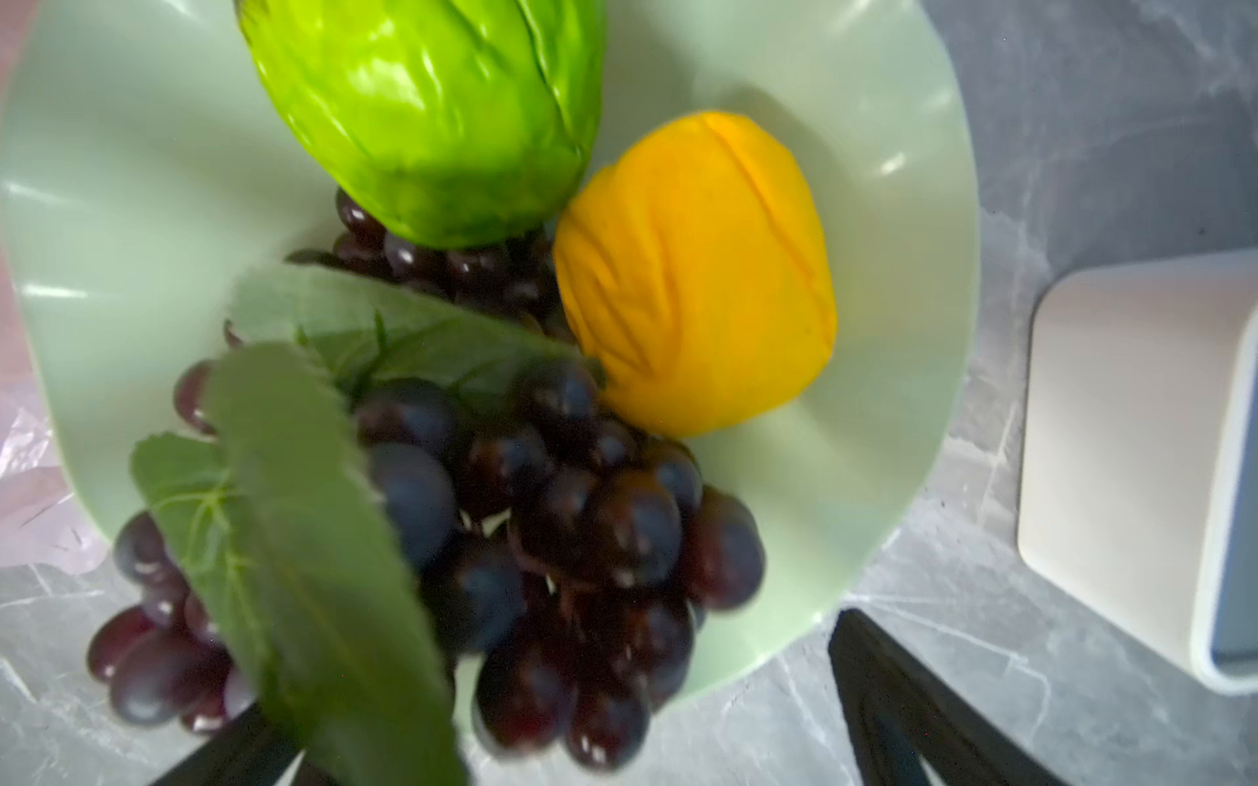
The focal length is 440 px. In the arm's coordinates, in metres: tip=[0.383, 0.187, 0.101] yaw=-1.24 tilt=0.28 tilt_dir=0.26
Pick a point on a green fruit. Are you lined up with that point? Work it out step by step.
Green fruit: pixel (439, 99)
Where the gripper would land: (609, 633)
Error right in the image ≈ -0.030 m
Error up in the image ≈ 0.099 m
Image right, in the arm's axes = (cos(yaw), sin(yaw)) = (cos(-1.24), sin(-1.24)) = (0.325, -0.946)
Image up, in the arm's axes = (-sin(yaw), cos(yaw)) = (0.946, 0.325)
Move = error right × image right + error up × image up = -0.030 × (0.325, -0.946) + 0.099 × (0.946, 0.325) = (0.084, 0.061) m
Goal = tip + move = (0.383, 0.187) + (0.084, 0.061) = (0.467, 0.248) m
Distance to move = √(0.084² + 0.061²) = 0.104 m
Lined up (within 0.02 m)? 0.104 ≥ 0.02, so no
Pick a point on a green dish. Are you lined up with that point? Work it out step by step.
Green dish: pixel (164, 184)
Where the gripper would land: (609, 633)
Error right in the image ≈ -0.106 m
Error up in the image ≈ 0.091 m
Image right, in the arm's axes = (cos(yaw), sin(yaw)) = (cos(-1.24), sin(-1.24)) = (0.325, -0.946)
Image up, in the arm's axes = (-sin(yaw), cos(yaw)) = (0.946, 0.325)
Move = error right × image right + error up × image up = -0.106 × (0.325, -0.946) + 0.091 × (0.946, 0.325) = (0.052, 0.130) m
Goal = tip + move = (0.383, 0.187) + (0.052, 0.130) = (0.435, 0.317) m
Distance to move = √(0.052² + 0.130²) = 0.140 m
Lined up (within 0.02 m)? 0.140 ≥ 0.02, so no
